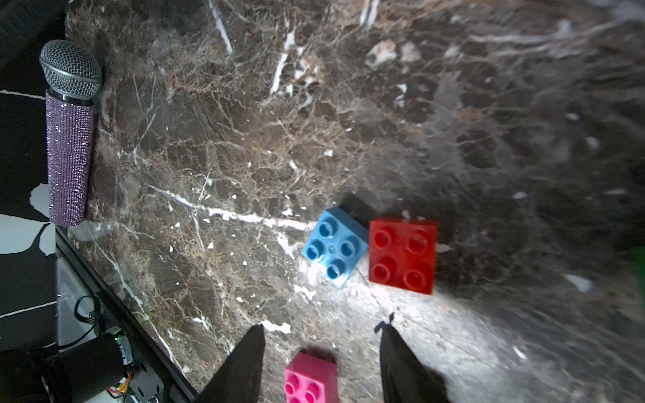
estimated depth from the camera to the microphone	11.3 inches
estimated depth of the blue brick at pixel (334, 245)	5.1 inches
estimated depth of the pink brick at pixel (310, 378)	5.9 inches
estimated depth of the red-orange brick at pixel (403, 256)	4.5 inches
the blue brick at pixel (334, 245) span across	1.2 inches
